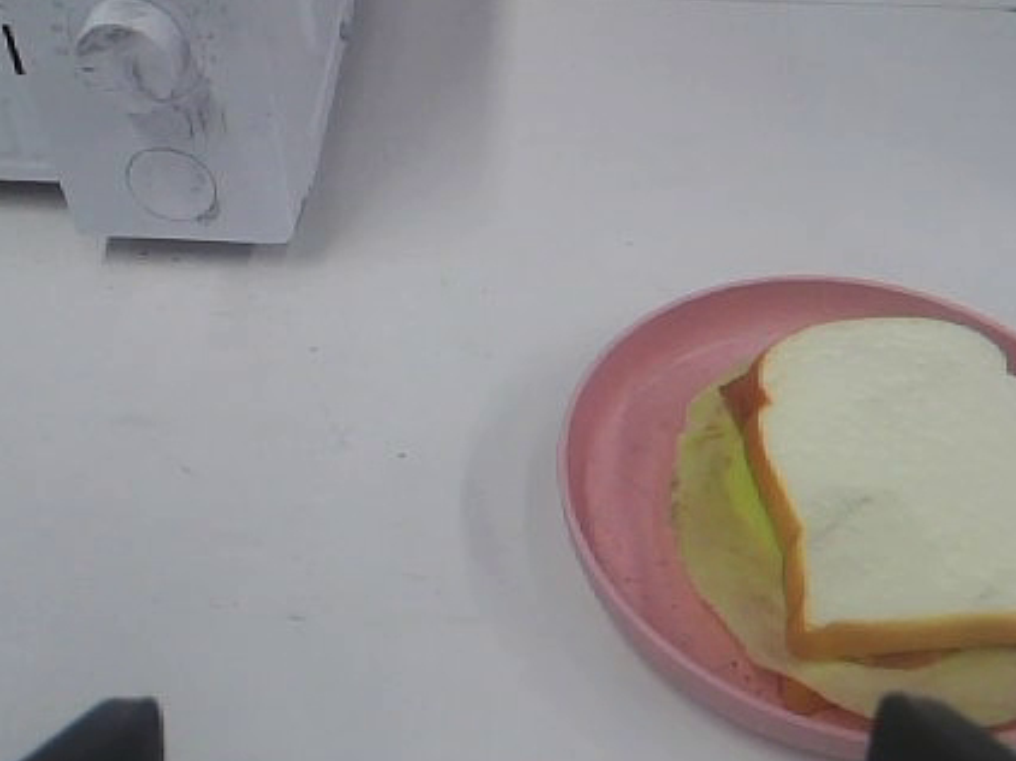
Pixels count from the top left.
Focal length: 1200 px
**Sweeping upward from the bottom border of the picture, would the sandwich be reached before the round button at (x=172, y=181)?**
Yes

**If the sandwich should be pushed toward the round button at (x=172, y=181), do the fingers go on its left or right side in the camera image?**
Right

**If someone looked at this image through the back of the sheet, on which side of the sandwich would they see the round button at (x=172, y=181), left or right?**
Right

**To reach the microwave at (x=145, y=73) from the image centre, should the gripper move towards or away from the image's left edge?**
Towards

